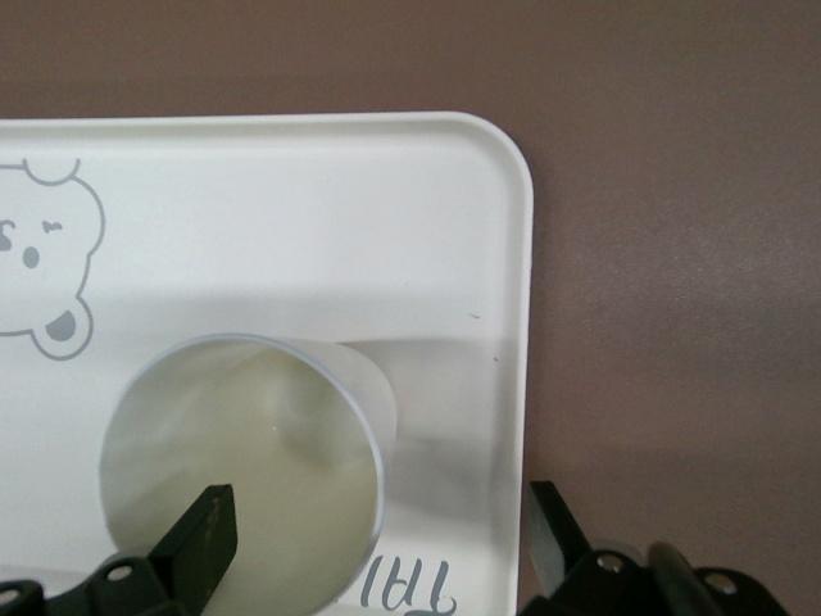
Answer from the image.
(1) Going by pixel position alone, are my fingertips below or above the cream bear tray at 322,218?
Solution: Below.
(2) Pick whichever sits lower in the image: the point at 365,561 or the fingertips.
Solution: The point at 365,561.
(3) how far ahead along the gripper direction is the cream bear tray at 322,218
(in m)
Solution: 0.053
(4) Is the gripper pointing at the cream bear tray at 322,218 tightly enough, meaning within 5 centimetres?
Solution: No.
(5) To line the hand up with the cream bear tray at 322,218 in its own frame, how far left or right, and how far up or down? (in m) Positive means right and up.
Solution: -0.026, 0.092
